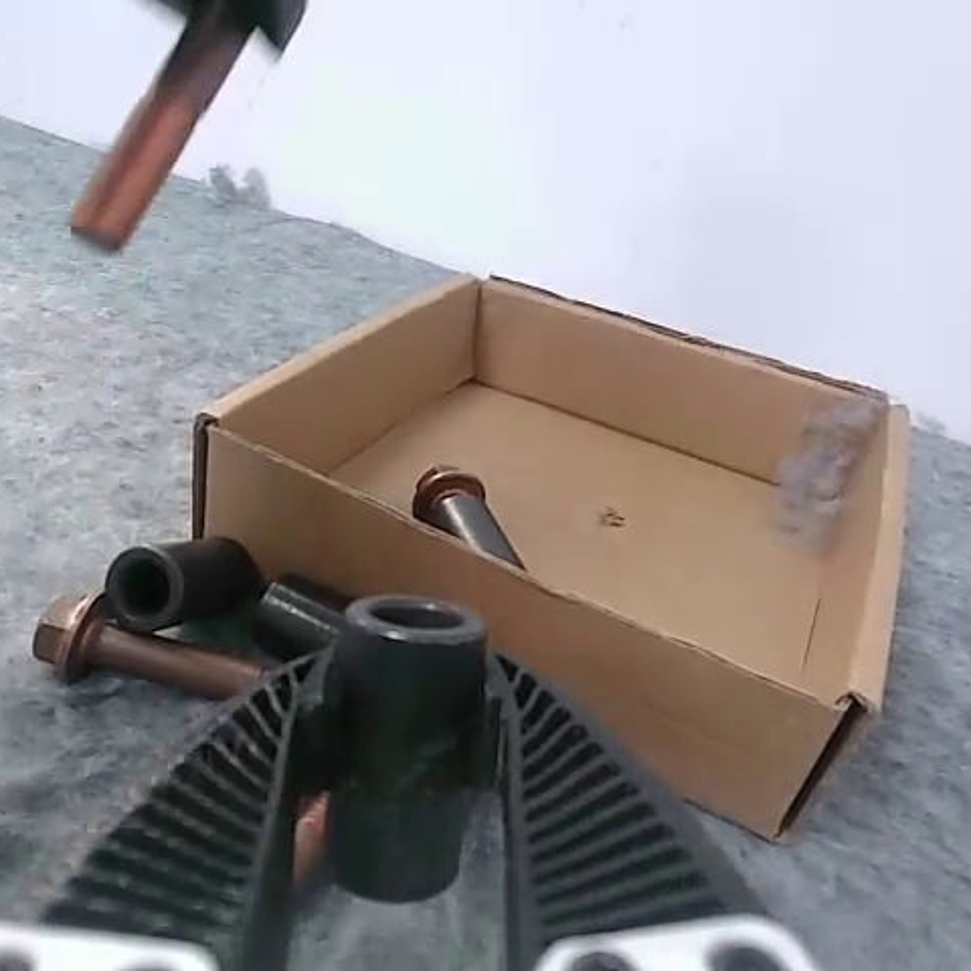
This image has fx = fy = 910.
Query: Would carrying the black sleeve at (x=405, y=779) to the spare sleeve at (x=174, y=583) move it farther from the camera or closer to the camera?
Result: farther
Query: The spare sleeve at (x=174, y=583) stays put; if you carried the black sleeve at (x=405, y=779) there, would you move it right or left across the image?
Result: left
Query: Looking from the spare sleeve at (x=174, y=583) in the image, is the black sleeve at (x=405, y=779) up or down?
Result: down
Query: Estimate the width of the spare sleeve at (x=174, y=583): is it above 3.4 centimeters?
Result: No
